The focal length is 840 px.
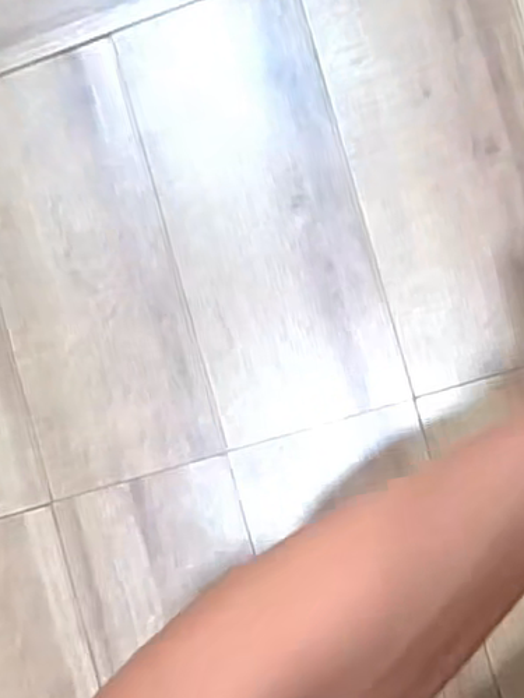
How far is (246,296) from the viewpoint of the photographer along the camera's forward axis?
1.895ft

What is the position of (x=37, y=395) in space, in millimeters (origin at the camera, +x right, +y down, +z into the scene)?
(-159, 34, 600)

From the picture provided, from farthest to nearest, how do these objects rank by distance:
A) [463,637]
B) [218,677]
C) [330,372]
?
[330,372], [463,637], [218,677]

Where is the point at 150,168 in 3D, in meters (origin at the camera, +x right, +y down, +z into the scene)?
(-0.076, -0.122, 0.590)

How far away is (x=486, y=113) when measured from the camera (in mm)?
549

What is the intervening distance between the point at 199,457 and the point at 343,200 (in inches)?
7.89

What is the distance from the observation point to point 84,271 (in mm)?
596

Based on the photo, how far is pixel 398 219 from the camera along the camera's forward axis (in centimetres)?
55.8

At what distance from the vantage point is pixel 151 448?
584mm

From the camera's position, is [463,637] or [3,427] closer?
[463,637]

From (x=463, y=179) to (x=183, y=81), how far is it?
0.20 m

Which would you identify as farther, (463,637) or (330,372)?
(330,372)

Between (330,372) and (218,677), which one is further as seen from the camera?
(330,372)

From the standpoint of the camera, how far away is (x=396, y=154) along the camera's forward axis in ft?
1.83

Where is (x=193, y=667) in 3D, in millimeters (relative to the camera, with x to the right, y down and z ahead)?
(-21, 97, 248)

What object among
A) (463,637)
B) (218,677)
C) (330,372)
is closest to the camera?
(218,677)

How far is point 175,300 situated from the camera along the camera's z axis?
0.59 metres

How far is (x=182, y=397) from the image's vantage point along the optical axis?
582mm

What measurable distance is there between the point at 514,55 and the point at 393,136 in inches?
3.62

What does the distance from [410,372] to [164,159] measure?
0.727ft

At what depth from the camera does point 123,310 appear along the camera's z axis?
59.1 centimetres

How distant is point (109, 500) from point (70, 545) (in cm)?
4.3

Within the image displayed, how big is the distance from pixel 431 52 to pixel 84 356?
0.31m
